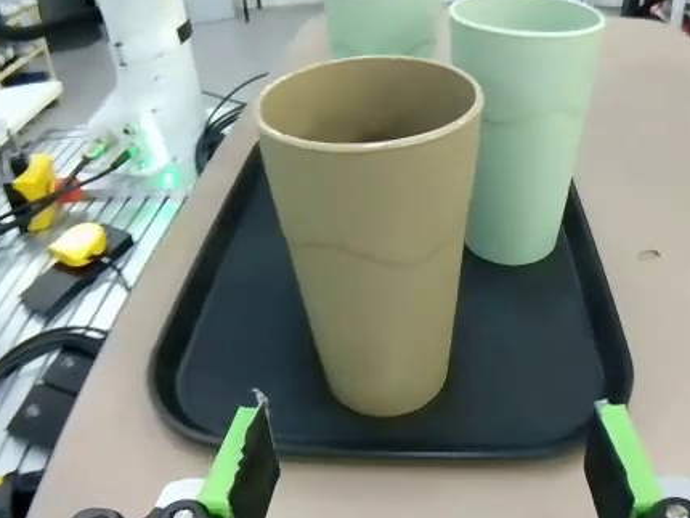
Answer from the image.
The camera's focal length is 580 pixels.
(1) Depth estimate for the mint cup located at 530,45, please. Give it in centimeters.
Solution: ~26.9 cm
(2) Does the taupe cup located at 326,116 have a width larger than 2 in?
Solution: yes
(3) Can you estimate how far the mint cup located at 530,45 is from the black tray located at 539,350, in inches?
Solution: ~6.4 in
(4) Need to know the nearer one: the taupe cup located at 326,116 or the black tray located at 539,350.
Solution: the taupe cup
